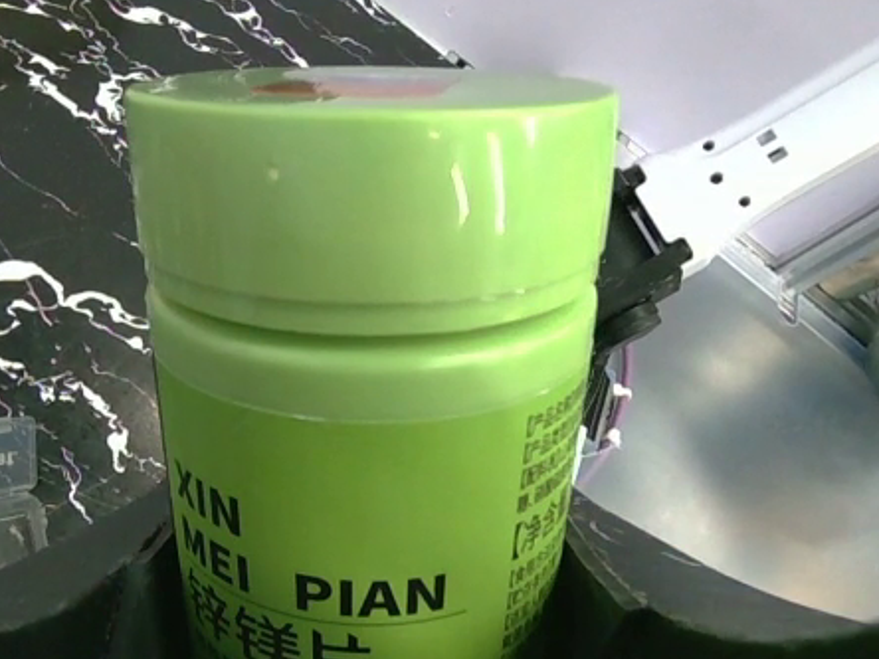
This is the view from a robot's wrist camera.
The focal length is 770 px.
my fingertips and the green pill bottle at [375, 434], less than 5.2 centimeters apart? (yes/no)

no

